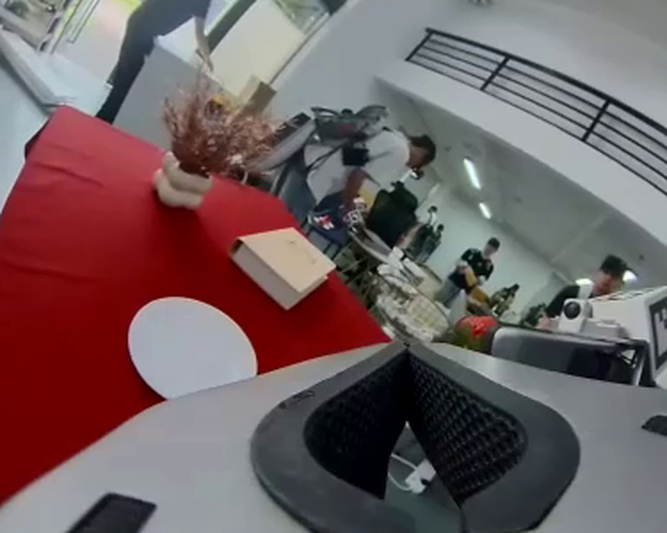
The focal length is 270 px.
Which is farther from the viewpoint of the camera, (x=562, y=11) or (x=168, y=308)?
(x=562, y=11)

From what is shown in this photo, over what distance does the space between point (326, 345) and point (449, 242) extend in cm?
475.1

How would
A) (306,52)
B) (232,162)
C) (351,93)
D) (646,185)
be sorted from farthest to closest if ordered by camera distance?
(351,93)
(306,52)
(646,185)
(232,162)

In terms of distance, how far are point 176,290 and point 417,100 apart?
12.518 ft

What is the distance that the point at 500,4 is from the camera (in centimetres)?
231.6

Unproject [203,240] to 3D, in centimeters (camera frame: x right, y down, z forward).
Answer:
(-20.4, -3.5, 42.0)

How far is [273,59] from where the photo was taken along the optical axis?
269.7 centimetres

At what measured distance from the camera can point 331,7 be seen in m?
2.45

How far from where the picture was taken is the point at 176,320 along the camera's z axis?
281mm

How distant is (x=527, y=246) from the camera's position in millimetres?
4180

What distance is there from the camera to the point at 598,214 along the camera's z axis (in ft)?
6.75

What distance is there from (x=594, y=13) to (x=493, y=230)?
3930 mm

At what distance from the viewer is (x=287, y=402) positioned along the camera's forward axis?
7.7 centimetres

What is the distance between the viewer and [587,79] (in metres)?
1.73

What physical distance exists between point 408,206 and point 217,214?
7.122ft

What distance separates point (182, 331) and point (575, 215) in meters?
3.94

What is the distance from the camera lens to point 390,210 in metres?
2.43

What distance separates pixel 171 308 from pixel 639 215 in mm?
3402

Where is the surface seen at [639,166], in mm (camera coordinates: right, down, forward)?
(3144, -909, 1542)

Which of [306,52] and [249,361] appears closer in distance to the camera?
[249,361]

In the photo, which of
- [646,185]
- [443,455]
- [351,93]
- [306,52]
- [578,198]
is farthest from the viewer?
[351,93]

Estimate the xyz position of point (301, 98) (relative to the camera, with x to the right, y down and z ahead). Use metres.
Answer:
(-0.480, -2.051, 2.983)

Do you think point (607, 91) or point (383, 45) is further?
point (383, 45)
